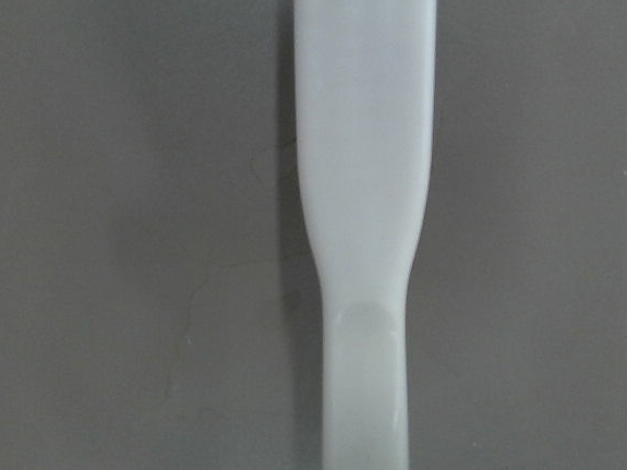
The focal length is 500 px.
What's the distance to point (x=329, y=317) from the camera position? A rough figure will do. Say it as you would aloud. Seven inches
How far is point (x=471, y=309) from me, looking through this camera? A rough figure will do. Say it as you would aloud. Nine inches
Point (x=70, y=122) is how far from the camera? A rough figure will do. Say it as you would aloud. Eight inches
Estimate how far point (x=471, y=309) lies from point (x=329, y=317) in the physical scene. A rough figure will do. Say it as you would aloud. Four inches
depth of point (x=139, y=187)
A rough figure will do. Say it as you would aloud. Eight inches
